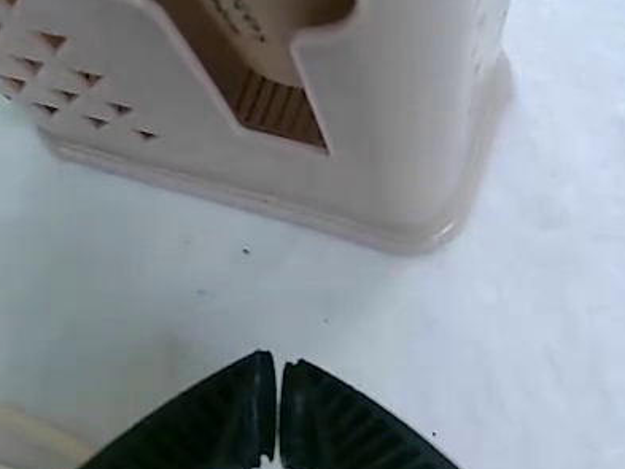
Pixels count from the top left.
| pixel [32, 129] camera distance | 0.247 m. |
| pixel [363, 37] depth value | 0.107 m. |
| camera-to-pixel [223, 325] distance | 0.211 m. |
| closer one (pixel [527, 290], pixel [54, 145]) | Pixel [527, 290]. |
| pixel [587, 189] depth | 0.202 m. |
